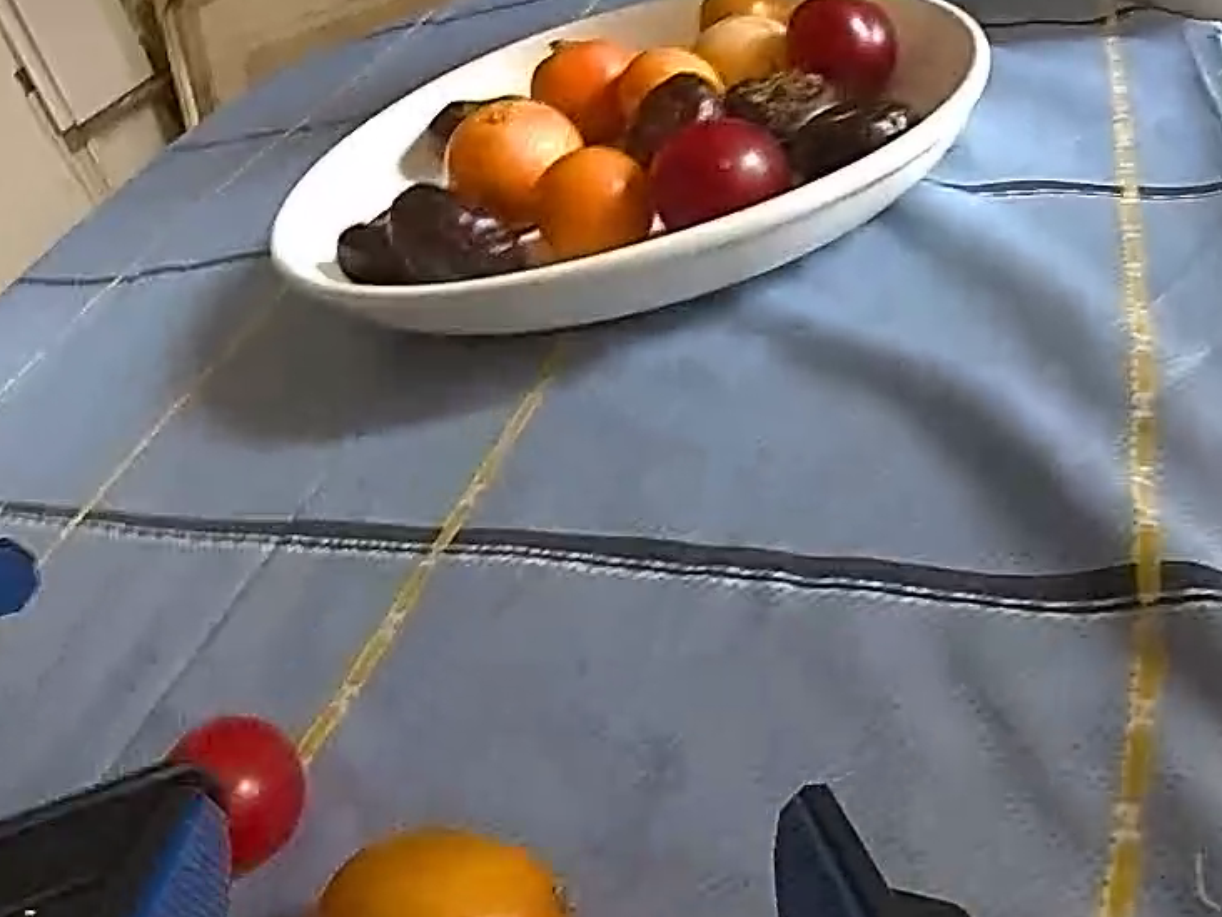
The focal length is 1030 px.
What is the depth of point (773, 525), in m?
0.21
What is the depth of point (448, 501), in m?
0.26
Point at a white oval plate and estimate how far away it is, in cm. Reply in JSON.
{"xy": [930, 40], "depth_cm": 30.5}
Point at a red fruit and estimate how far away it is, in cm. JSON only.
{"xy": [252, 764], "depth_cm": 18.4}
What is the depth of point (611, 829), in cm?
17.1
